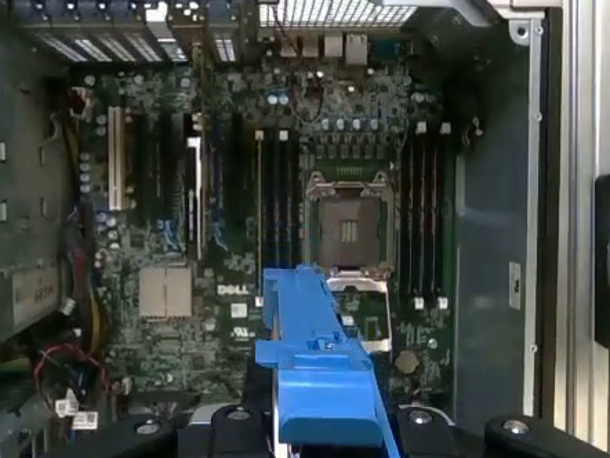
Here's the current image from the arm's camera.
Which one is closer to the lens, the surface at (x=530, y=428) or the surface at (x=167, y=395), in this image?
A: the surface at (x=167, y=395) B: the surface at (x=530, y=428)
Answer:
B
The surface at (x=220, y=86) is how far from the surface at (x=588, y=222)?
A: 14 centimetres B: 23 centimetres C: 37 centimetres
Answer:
C
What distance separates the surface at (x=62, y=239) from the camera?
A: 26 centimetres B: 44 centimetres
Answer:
B
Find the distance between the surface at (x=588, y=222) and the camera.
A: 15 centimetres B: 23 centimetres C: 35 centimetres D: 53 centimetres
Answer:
D
